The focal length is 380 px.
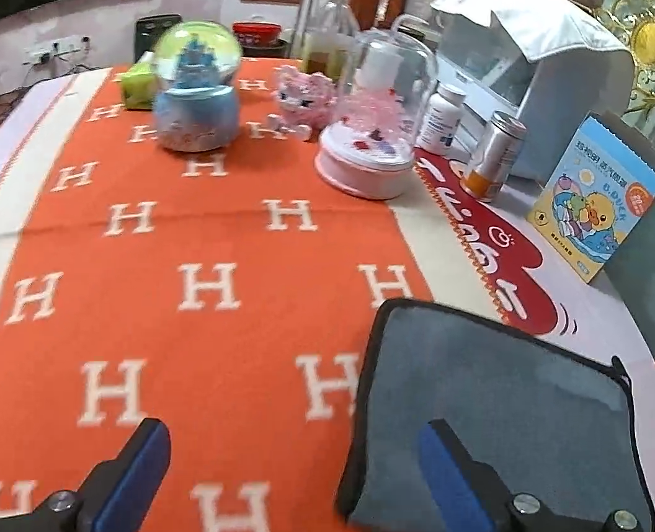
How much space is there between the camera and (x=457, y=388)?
0.253 metres

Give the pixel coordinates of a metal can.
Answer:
(493, 162)

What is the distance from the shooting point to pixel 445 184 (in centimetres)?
47.4

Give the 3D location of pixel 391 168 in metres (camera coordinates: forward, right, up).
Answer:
(0.384, 0.066, 0.102)

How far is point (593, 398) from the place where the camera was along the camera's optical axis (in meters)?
0.278

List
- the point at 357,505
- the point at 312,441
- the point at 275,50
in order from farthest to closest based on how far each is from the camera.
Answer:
the point at 275,50
the point at 312,441
the point at 357,505

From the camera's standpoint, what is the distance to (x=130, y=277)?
0.277 metres

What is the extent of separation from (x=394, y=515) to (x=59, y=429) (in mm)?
214

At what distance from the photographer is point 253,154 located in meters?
0.428

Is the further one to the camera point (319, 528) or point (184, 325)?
point (184, 325)

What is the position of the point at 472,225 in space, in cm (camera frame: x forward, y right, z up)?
(42.5, 17.0, 5.1)

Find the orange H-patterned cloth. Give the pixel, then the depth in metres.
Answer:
[193,289], 0.281 metres

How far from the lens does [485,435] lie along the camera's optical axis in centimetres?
23.1

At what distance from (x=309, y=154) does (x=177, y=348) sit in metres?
0.292

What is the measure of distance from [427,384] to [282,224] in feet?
0.632

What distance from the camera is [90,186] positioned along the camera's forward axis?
1.138 feet

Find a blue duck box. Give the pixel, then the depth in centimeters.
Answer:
(592, 202), 38.0 centimeters

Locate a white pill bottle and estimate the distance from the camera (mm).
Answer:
(441, 118), 490 mm

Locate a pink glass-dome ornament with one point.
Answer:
(369, 152)

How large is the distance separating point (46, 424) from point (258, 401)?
5.79 inches

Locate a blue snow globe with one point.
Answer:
(196,103)

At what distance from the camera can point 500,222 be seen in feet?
1.467

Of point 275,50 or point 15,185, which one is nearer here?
point 15,185
